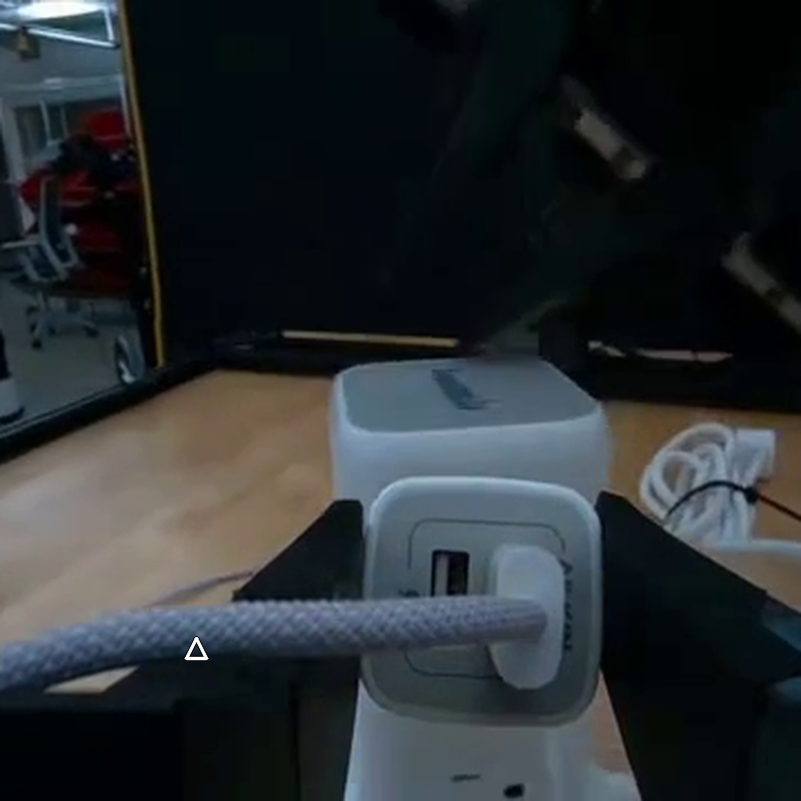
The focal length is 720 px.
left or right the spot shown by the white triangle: left
